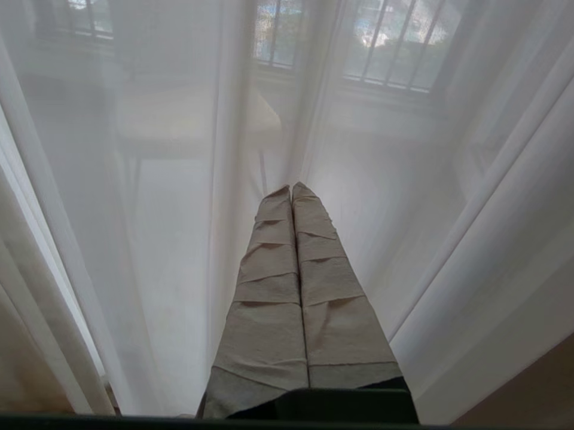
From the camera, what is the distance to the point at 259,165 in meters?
0.493

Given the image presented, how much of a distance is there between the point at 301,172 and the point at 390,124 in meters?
0.121

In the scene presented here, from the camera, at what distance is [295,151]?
48.8 cm

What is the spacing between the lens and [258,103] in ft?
1.492

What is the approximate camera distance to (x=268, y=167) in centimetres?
49.3

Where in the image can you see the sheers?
[54, 209]

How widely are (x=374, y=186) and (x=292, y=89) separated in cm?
17.6

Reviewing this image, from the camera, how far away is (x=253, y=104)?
45.5cm

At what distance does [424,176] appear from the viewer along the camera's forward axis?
0.517 meters

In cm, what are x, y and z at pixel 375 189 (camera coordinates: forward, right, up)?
(53.3, 11.7, 3.5)

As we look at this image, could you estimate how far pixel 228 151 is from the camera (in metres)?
0.474

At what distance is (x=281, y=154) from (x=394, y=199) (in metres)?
0.172

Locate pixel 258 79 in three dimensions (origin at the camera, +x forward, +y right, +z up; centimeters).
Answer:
(43.1, -3.4, 15.3)

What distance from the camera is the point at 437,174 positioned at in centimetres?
51.1
